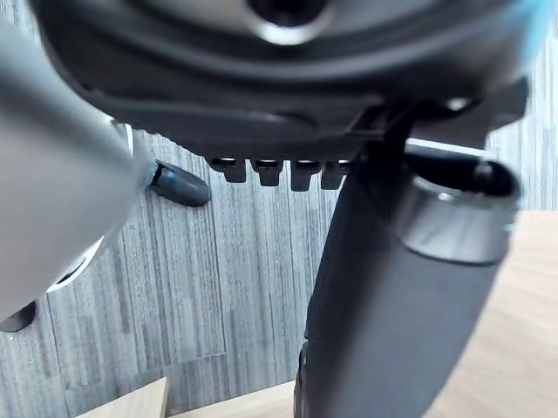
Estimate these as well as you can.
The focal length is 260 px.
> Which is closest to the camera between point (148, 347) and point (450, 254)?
point (450, 254)
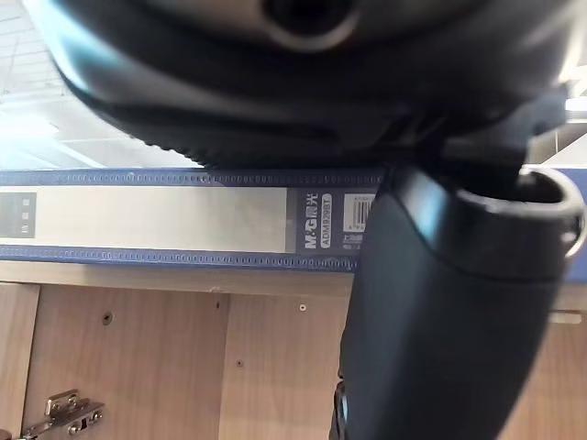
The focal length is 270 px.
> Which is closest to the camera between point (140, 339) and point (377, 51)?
point (377, 51)
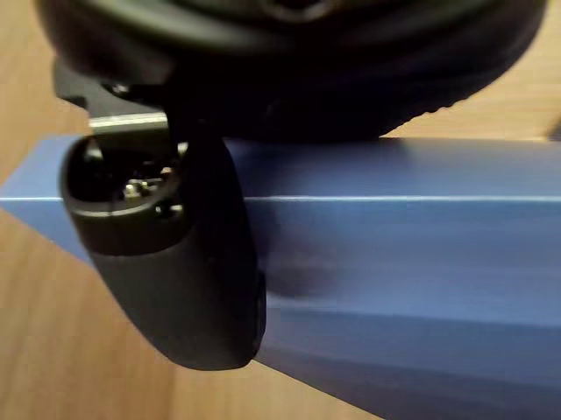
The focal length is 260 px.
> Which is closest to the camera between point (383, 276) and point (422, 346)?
point (383, 276)
